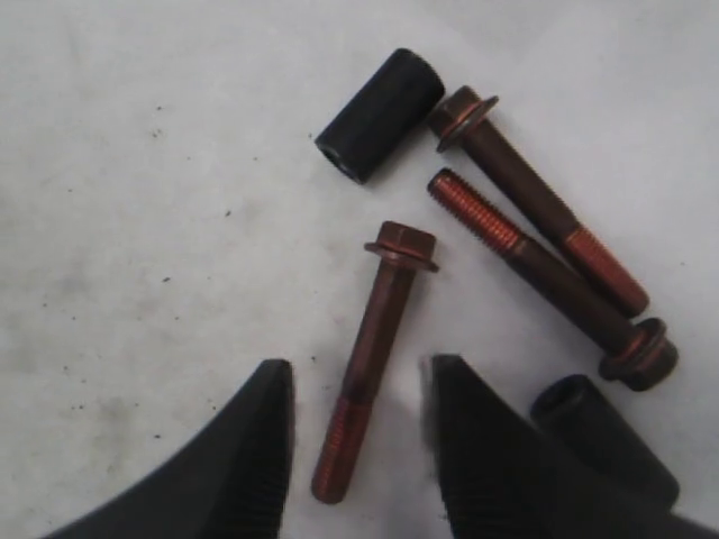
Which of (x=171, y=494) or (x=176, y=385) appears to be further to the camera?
(x=176, y=385)

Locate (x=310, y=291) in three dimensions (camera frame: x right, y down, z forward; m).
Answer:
(-0.014, 0.013, 0.153)

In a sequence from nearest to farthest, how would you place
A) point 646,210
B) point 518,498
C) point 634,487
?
1. point 518,498
2. point 634,487
3. point 646,210

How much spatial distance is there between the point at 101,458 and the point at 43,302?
0.046 m

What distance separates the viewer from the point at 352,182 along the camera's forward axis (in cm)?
15.5

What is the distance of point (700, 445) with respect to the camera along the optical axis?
147 millimetres

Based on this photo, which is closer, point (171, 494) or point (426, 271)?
point (171, 494)

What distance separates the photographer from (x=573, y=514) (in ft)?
0.209

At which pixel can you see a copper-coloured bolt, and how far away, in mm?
(376, 326), 143 mm

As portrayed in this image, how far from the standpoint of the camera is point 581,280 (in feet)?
0.469

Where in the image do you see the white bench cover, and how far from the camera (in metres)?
[135,168], 0.157 metres

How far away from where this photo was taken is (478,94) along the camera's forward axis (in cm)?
15.7

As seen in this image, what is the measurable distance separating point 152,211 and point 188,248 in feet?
0.048

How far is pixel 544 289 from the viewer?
144 mm

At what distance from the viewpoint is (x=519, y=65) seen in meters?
0.157

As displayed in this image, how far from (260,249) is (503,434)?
0.296 feet

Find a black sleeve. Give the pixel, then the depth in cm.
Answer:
(607, 439), 13.3 cm

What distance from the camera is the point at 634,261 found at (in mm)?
152

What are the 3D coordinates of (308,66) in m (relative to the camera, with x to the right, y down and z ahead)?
(-0.015, -0.051, 0.158)

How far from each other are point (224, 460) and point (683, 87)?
154 millimetres
